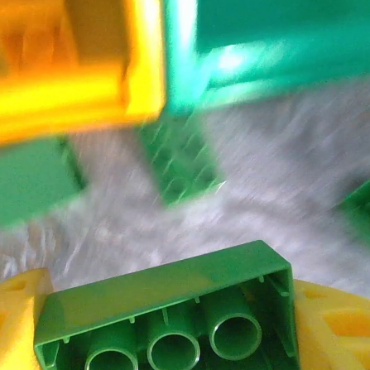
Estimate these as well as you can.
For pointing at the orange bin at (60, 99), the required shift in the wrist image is up.
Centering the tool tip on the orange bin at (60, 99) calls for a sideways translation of 43 millimeters to the left.
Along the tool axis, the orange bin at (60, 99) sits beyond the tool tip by 61 millimeters.
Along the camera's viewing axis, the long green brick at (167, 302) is 67 millimeters out.
